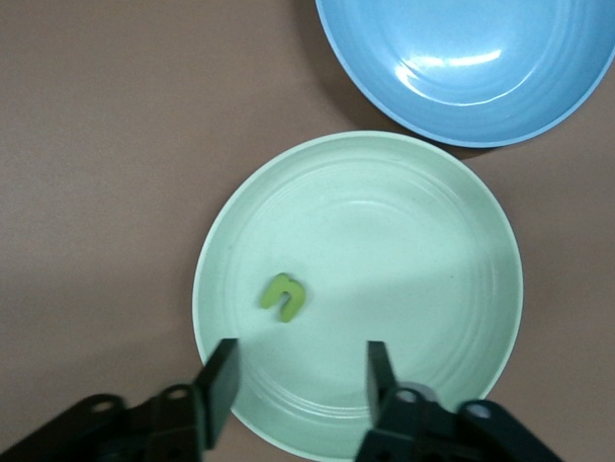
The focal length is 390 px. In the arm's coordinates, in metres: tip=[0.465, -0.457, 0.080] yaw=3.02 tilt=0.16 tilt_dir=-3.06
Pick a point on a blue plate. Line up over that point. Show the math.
Blue plate: at (475, 61)
Spot straight below the gripper: (291, 319)
Gap right in the picture ≈ 0.121 m
Gap up in the picture ≈ 0.158 m
Picture right, in the arm's axes = (cos(yaw), sin(yaw)) = (cos(3.02), sin(3.02)) = (-0.993, 0.121)
Picture up, in the arm's axes = (-sin(yaw), cos(yaw)) = (-0.121, -0.993)
Move = gap right × picture right + gap up × picture up = 0.121 × (-0.993, 0.121) + 0.158 × (-0.121, -0.993) = (-0.139, -0.142) m
Target = tip + move = (0.465, -0.457) + (-0.139, -0.142) = (0.326, -0.599) m
Distance to move = √((-0.139)² + (-0.142)²) = 0.199 m
Lined up already (within 0.02 m)? 0.199 ≥ 0.02, so no
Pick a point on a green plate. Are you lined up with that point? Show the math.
Green plate: at (397, 241)
Spot straight below the gripper: (291, 319)
Gap right in the picture ≈ 0.067 m
Gap up in the picture ≈ 0.044 m
Picture right, in the arm's axes = (cos(yaw), sin(yaw)) = (cos(3.02), sin(3.02)) = (-0.993, 0.121)
Picture up, in the arm's axes = (-sin(yaw), cos(yaw)) = (-0.121, -0.993)
Move = gap right × picture right + gap up × picture up = 0.067 × (-0.993, 0.121) + 0.044 × (-0.121, -0.993) = (-0.072, -0.036) m
Target = tip + move = (0.465, -0.457) + (-0.072, -0.036) = (0.393, -0.493) m
Distance to move = √((-0.072)² + (-0.036)²) = 0.080 m
Lined up (within 0.02 m)? 0.080 ≥ 0.02, so no
